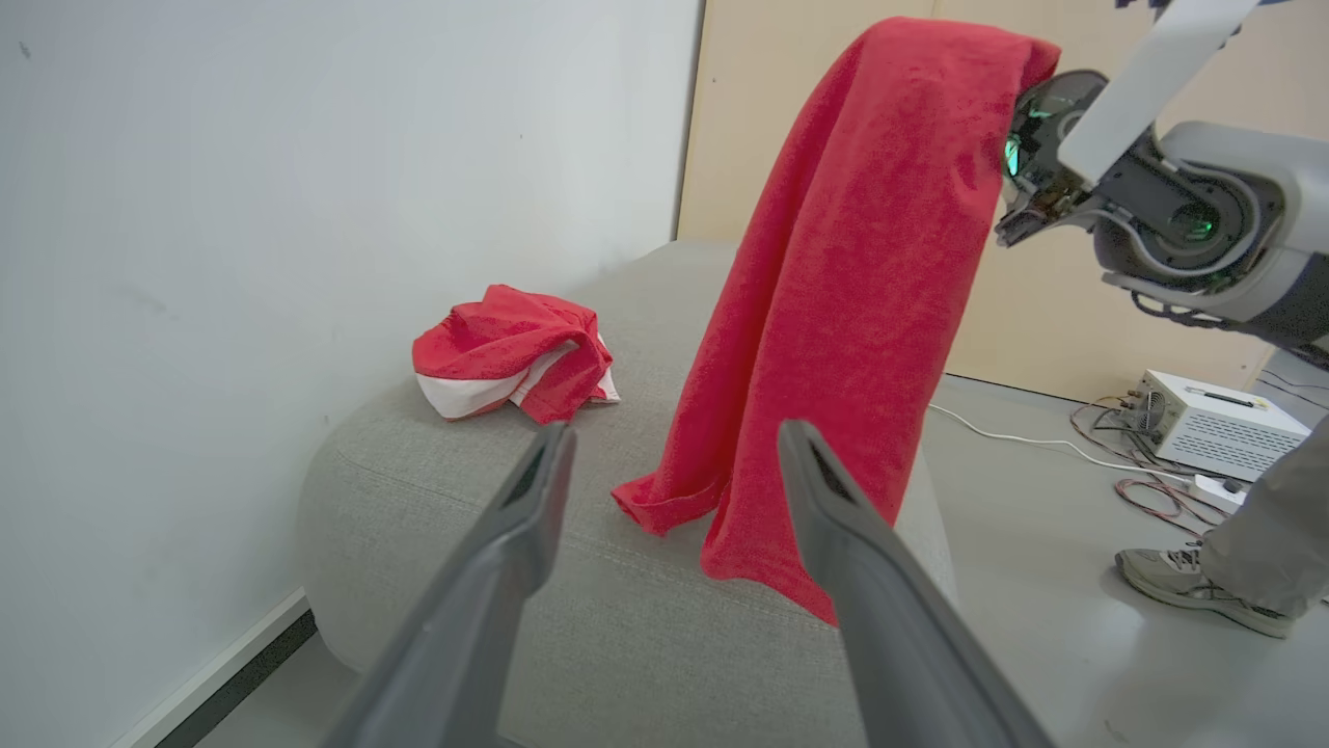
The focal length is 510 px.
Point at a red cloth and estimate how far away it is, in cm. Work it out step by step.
Pixel: (828, 339)
Opposite edges: (743, 242), (950, 344)
Apparent size = √((950 - 743)² + (344 - 242)²) = 231 px
Physical size ≈ 11.3 cm
Distance = focal length × physical size / apparent size = 510 × 11.3 / 231 = 24.9 cm
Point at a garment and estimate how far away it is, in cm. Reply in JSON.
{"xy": [514, 349], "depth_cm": 43.1}
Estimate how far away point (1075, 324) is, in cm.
146.1
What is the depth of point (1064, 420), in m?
1.445
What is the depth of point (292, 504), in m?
0.563
